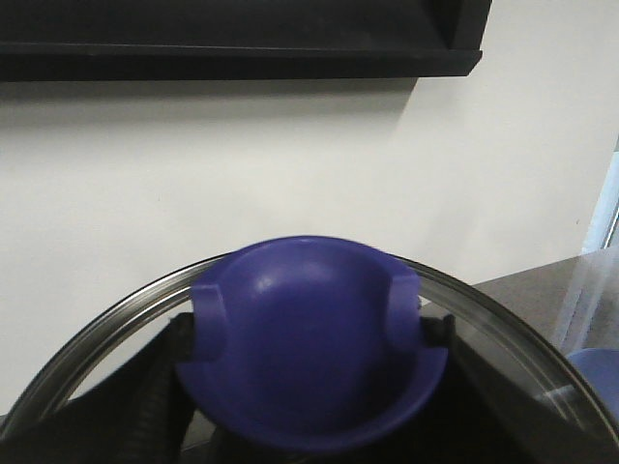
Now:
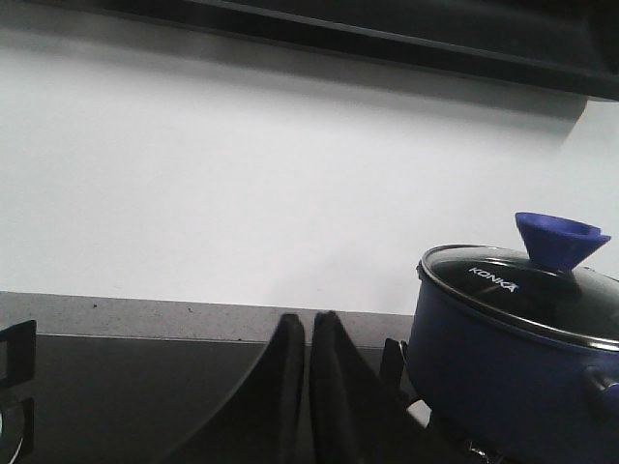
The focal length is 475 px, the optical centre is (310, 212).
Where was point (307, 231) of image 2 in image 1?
[96, 298]
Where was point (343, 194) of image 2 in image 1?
[137, 243]
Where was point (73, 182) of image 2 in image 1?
out of view
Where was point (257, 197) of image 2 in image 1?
[4, 279]
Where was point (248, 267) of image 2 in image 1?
[21, 362]
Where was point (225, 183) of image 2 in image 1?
out of view
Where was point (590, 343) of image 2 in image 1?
out of view
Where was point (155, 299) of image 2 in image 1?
out of view
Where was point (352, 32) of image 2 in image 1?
[67, 51]
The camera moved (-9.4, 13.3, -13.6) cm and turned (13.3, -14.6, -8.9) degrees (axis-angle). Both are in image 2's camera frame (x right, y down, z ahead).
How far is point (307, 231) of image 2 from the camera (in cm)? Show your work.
Match in image 1: (96, 298)
Lens distortion: small
Corrected for the turn = (96, 298) rotated by (-13.3, 14.6, 8.9) degrees = (202, 381)
Disparity in y = 381 - 231 = 150 px
Pixels from centre = 381 - 212 = 169 px
Depth = (focal length * move down - pixels from centre * move ahead) / disparity = (475 * 13.3 - 169 * (-13.6)) / 150 = (6317.5 - (-2298.4)) / 150 = 8615.9 / 150 = 57.4 cm
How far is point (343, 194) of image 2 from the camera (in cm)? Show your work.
Match in image 1: (137, 243)
Lens distortion: small
Corrected for the turn = (137, 243) rotated by (-13.3, 14.6, 8.9) degrees = (250, 335)
Disparity in y = 335 - 194 = 141 px
Pixels from centre = 335 - 212 = 123 px
Depth = (focal length * move down - pixels from centre * move ahead) / disparity = (475 * 13.3 - 123 * (-13.6)) / 141 = (6317.5 - (-1672.8)) / 141 = 7990.3 / 141 = 56.7 cm
